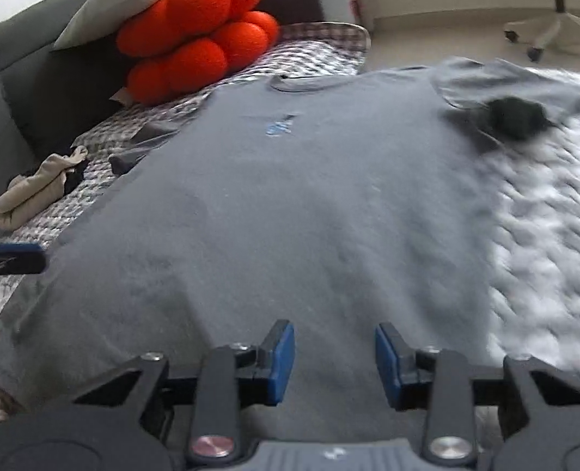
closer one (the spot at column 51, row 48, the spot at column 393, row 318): the spot at column 393, row 318
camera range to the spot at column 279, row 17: 90.9 cm
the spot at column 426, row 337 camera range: 18.8 cm
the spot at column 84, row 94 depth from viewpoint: 86.8 cm
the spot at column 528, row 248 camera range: 20.8 cm
